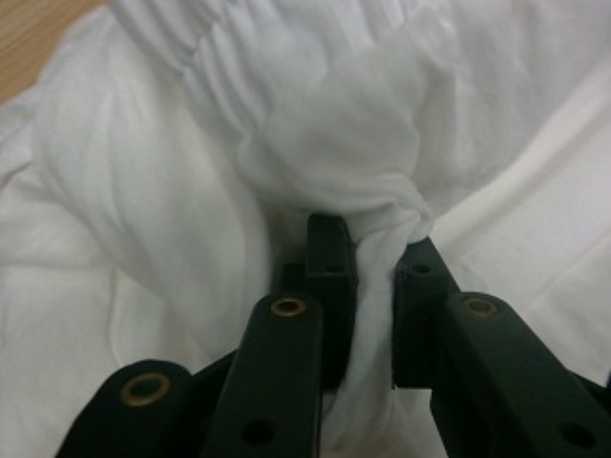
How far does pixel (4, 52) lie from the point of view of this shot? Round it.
17 cm

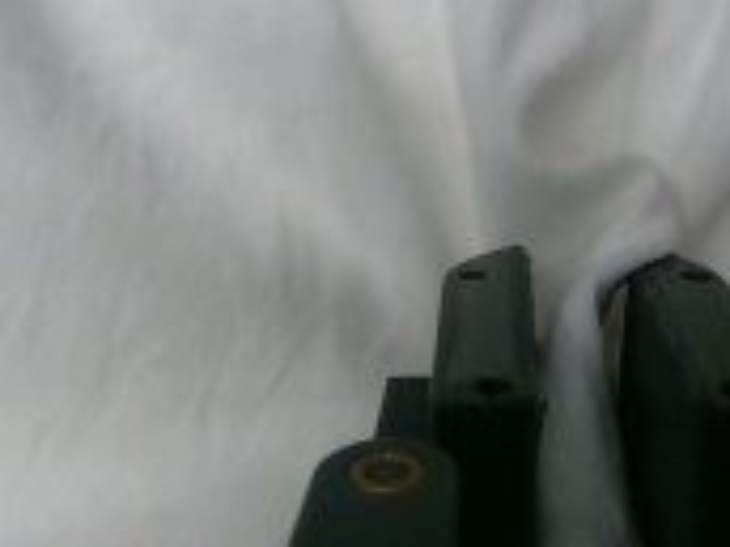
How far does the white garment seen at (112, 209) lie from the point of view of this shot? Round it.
11 cm

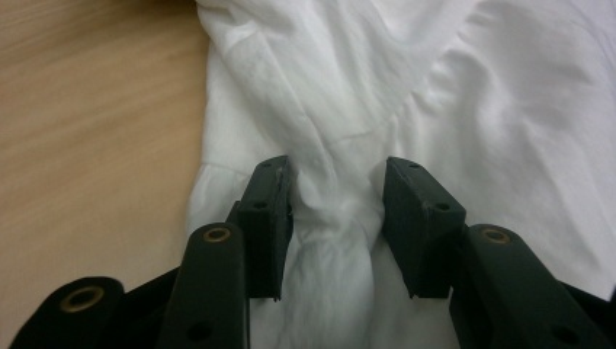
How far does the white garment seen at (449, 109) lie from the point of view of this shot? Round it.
13 cm

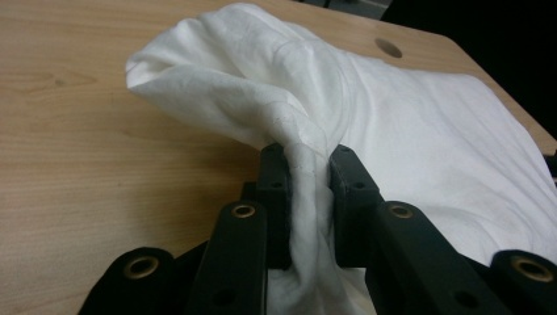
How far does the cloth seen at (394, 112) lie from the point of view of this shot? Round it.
20 cm

